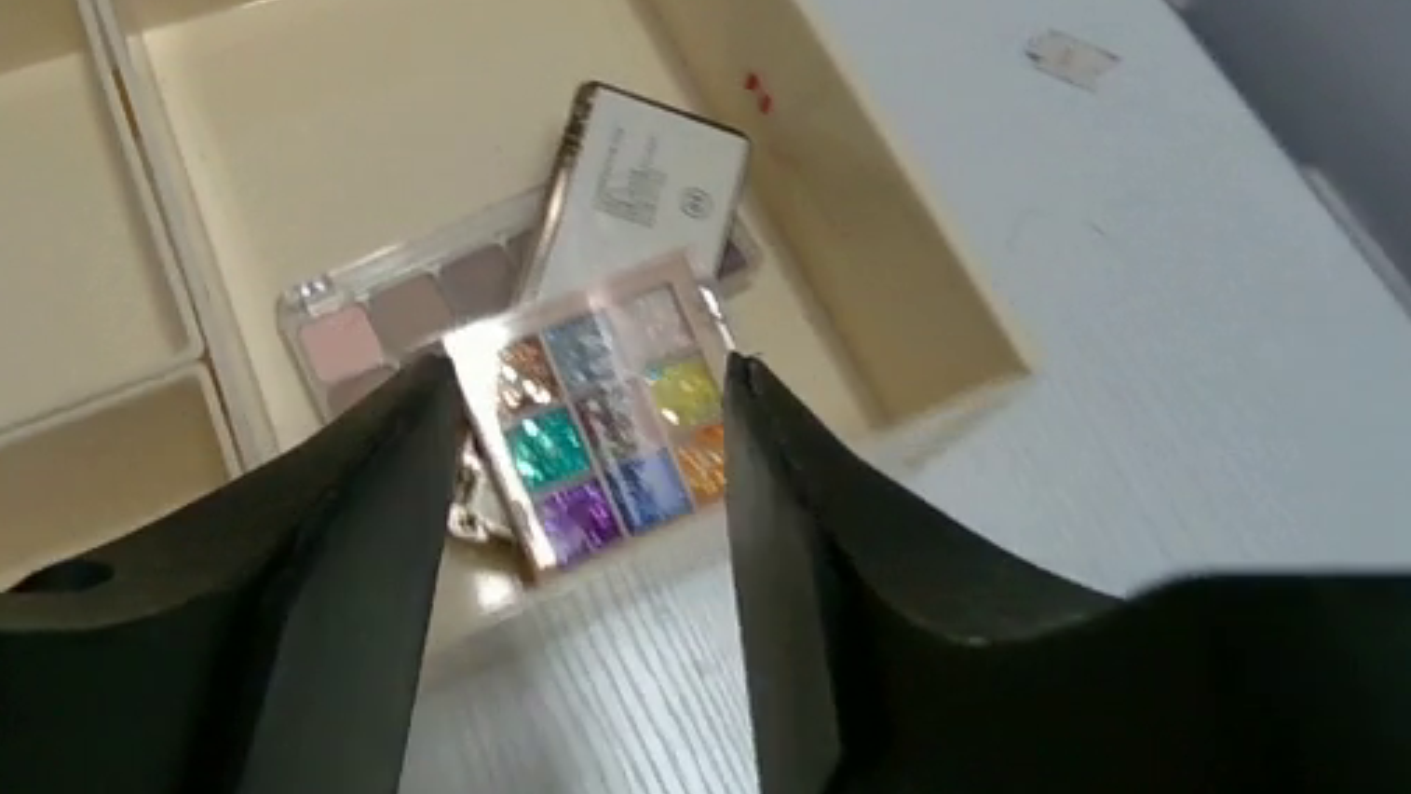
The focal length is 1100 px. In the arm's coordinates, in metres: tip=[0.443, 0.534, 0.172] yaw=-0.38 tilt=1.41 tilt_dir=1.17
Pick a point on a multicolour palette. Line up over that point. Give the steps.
Multicolour palette: at (593, 387)
Where the gripper would land: (539, 592)
Gap right in the image ≈ 0.011 m
Gap up in the image ≈ 0.051 m
Image right, in the arm's axes = (cos(yaw), sin(yaw)) = (cos(-0.38), sin(-0.38)) = (0.929, -0.371)
Image up, in the arm's axes = (-sin(yaw), cos(yaw)) = (0.371, 0.929)
Move = gap right × image right + gap up × image up = 0.011 × (0.929, -0.371) + 0.051 × (0.371, 0.929) = (0.029, 0.043) m
Goal = tip + move = (0.443, 0.534) + (0.029, 0.043) = (0.472, 0.577) m
Distance to move = √(0.029² + 0.043²) = 0.052 m
Already lined up (within 0.02 m)? 0.052 ≥ 0.02, so no
